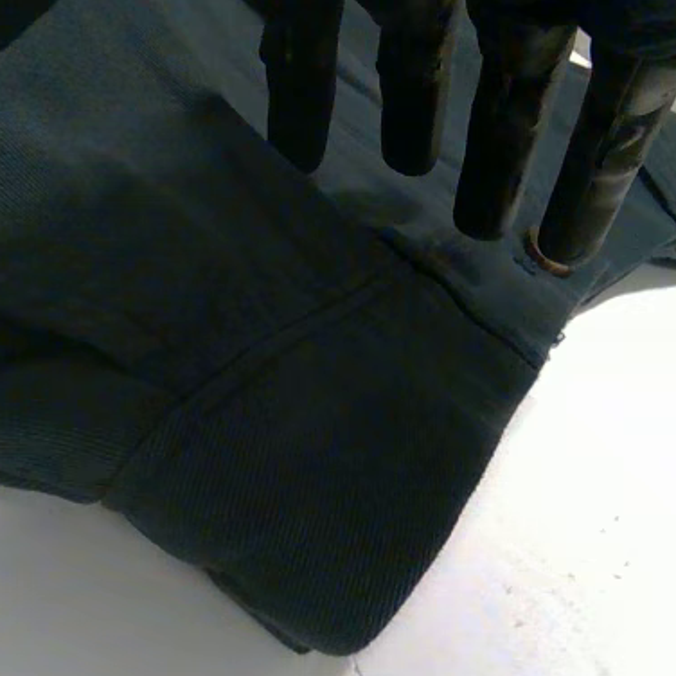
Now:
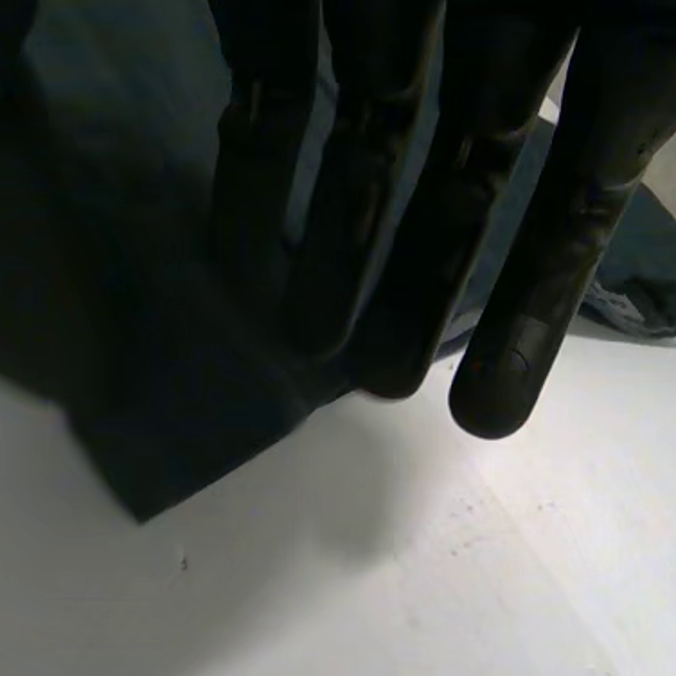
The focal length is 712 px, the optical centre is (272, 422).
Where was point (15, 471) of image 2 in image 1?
[160, 616]
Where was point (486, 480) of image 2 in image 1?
[622, 481]
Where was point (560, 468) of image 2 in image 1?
out of view
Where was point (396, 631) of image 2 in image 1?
out of view
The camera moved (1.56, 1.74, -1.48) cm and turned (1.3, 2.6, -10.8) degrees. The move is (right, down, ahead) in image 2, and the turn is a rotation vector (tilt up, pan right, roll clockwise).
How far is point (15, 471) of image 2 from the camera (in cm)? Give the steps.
Match in image 1: (160, 616)
Lens distortion: small
With the camera's turn undone = (160, 616) rotated by (-1.3, -2.6, 10.8) degrees = (89, 607)
Shift in y = 607 − 471 = 136 px
Pixels from centre = 607 − 422 = 185 px
Depth = (focal length × move down − pixels from centre × move ahead) / shift = (712 × 1.74 − 185 × (-1.48)) / 136 = (1238.88 − (-273.8)) / 136 = 1512.68 / 136 = 11.1 cm
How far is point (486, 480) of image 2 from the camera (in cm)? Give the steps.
Match in image 1: (622, 481)
Lens distortion: small
With the camera's turn undone = (622, 481) rotated by (-1.3, -2.6, 10.8) degrees = (566, 556)
Shift in x = 566 − 486 = 80 px
Pixels from centre = 566 − 272 = 294 px
Depth = (focal length × move right − pixels from centre × move ahead) / shift = (712 × 1.56 − 294 × (-1.48)) / 80 = (1110.72 − (-435.12)) / 80 = 1545.84 / 80 = 19.3 cm
